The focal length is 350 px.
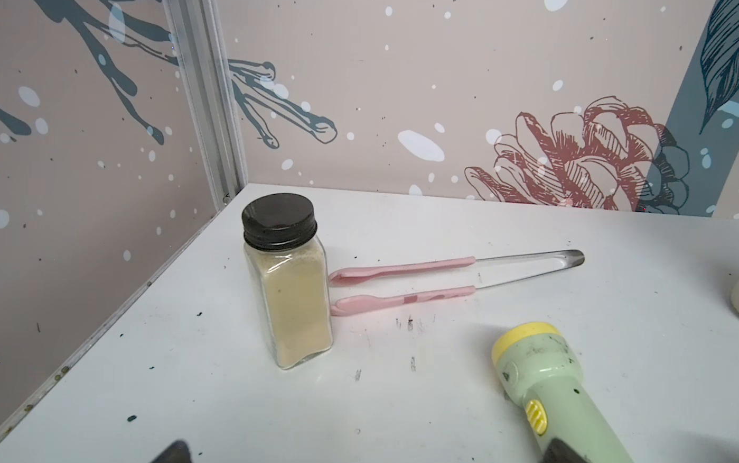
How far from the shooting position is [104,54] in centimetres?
33.0

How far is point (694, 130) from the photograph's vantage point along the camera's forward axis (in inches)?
16.59

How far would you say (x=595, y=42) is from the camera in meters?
0.398

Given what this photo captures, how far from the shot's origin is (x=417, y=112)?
1.493 ft

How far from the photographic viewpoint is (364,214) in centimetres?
42.2

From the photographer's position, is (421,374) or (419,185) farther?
(419,185)

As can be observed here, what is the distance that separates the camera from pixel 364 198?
45.2cm

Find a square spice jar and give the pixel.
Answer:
[290,282]

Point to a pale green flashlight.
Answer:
(551, 380)

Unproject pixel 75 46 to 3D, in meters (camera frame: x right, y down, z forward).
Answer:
(-0.246, -0.144, 0.302)

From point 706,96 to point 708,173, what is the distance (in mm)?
88

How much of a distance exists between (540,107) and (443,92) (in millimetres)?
115

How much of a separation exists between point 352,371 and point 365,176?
30.4 cm

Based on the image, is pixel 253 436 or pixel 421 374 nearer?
pixel 253 436

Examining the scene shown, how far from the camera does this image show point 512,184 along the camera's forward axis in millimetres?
477

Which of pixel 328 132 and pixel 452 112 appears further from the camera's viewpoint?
pixel 328 132

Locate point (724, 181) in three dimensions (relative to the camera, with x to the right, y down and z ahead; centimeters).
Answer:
(42.7, -5.5, 43.7)

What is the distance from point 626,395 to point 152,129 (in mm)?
479

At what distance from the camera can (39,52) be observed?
0.901 feet
